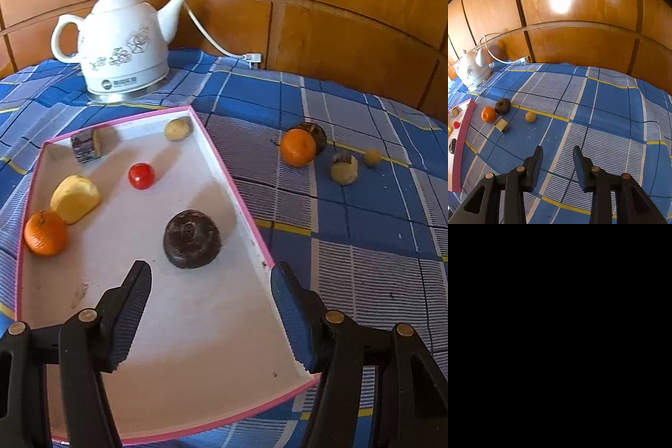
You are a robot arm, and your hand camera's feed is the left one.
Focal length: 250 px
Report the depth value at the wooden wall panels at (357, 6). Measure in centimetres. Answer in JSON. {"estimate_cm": 31.8}
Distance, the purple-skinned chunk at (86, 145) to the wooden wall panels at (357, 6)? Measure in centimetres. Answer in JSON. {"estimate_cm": 52.4}
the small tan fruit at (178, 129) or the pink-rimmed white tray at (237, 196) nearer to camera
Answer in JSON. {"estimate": "pink-rimmed white tray"}
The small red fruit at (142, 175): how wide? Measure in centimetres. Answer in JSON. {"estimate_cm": 2.7}
